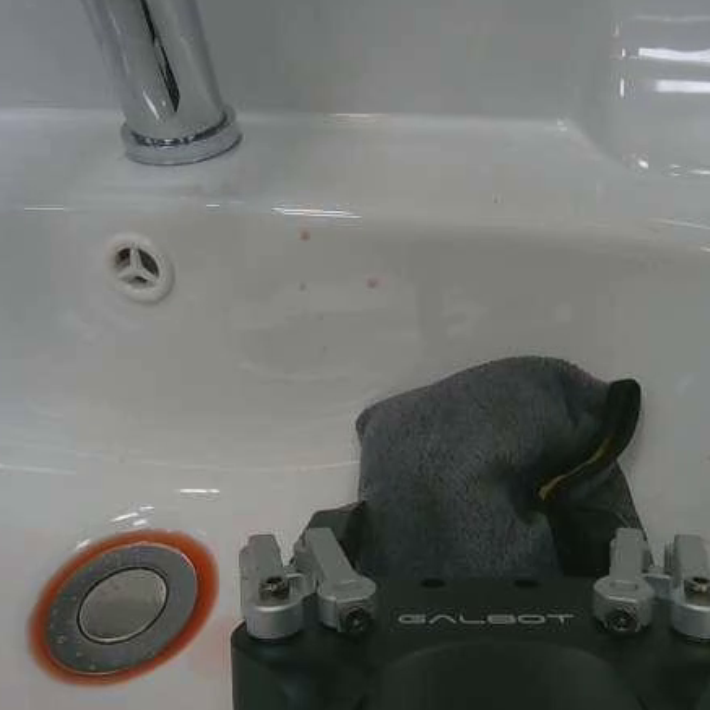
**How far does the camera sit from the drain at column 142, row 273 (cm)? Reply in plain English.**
From where the picture was taken, the drain at column 142, row 273 is about 25.2 centimetres away.

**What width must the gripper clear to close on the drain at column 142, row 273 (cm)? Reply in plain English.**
The width of the drain at column 142, row 273 is 3.0 centimetres.

